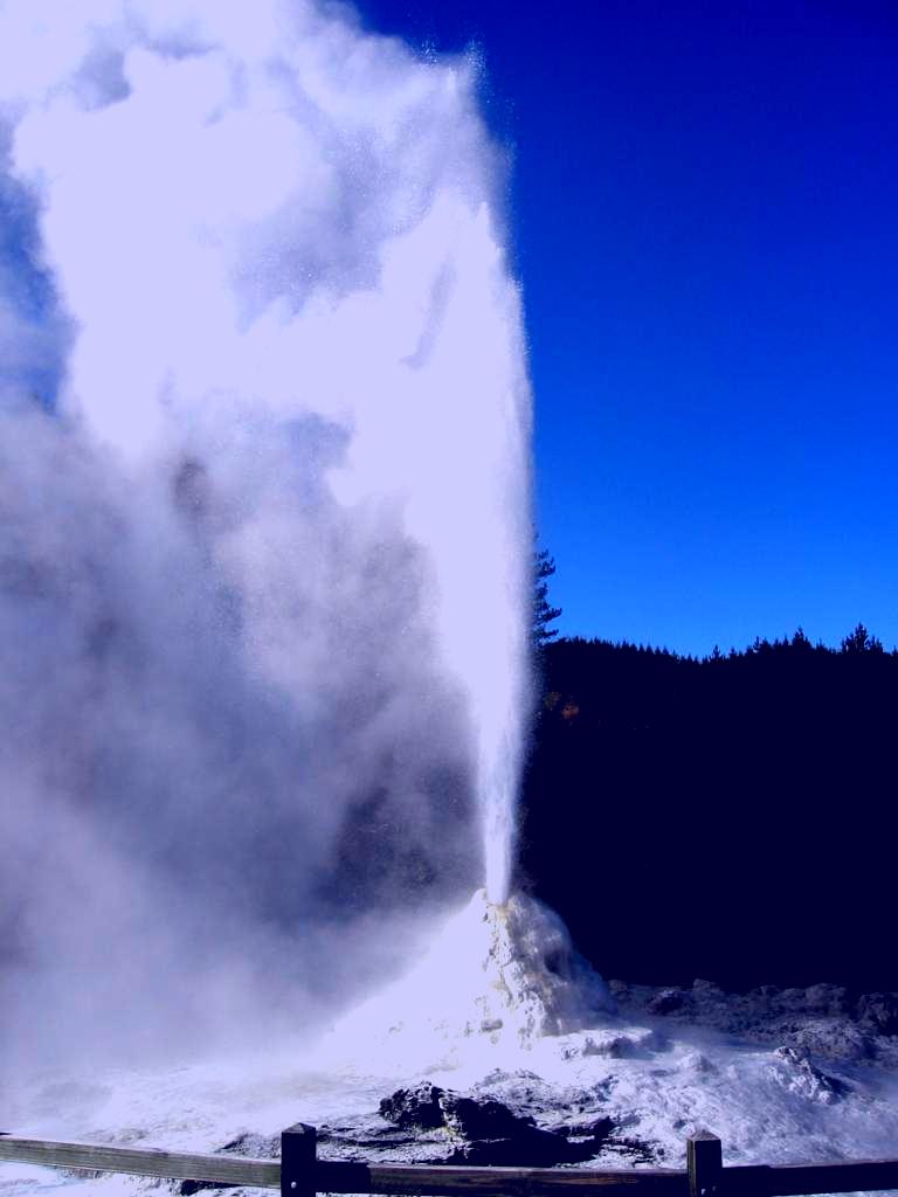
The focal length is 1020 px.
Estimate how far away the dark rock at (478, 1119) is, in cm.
468.4
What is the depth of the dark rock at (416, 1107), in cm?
493.8
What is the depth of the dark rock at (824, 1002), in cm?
750.0
